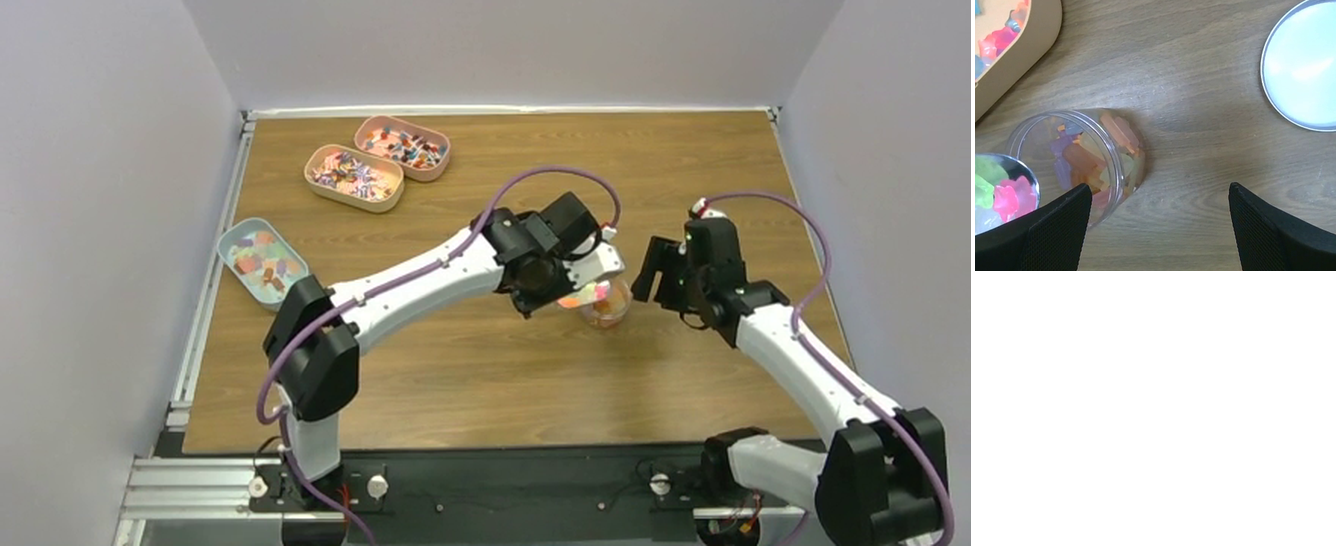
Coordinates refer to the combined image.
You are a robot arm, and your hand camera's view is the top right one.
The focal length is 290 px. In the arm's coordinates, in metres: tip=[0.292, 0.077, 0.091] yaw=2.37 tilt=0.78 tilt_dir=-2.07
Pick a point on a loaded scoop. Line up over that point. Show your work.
Loaded scoop: pixel (977, 195)
Where the gripper would land: (1188, 164)
Offset right in the picture: about -0.104 m
Offset up in the picture: about -0.005 m
Picture right, in the arm's axes = (cos(yaw), sin(yaw)) = (cos(2.37), sin(2.37)) = (-0.717, 0.697)
Picture up, in the arm's axes = (-sin(yaw), cos(yaw)) = (-0.697, -0.717)
Move = offset right * picture right + offset up * picture up = -0.104 * (-0.717, 0.697) + (-0.005) * (-0.697, -0.717) = (0.078, -0.069) m
Goal = tip + move = (0.292, 0.077) + (0.078, -0.069) = (0.370, 0.008) m
Length of the move = sqrt(0.078^2 + (-0.069)^2) = 0.104 m
Lined up before the move (within 0.02 m)? 0.104 >= 0.02, so no
